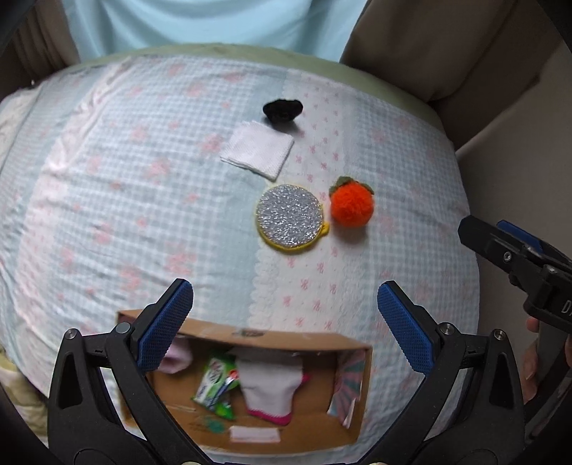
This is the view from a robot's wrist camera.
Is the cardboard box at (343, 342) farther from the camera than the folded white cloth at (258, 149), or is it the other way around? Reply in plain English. The folded white cloth is more distant.
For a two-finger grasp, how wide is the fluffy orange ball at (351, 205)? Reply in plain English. 71 mm, roughly.
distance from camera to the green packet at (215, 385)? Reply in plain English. Looks like 223 mm.
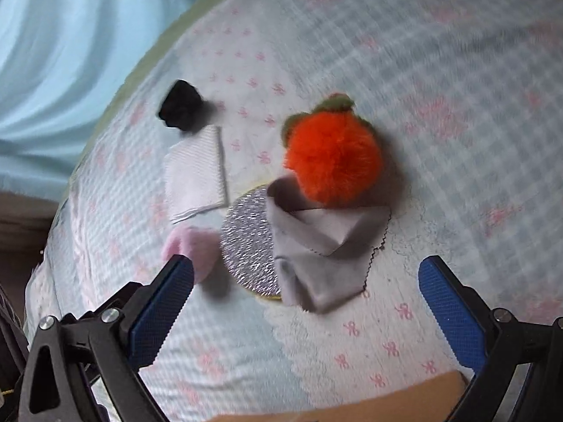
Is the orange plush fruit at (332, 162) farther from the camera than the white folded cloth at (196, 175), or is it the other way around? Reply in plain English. The white folded cloth is more distant.
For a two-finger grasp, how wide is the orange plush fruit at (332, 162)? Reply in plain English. 66 mm, roughly.
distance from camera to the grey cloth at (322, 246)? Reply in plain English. Looks like 201 mm.
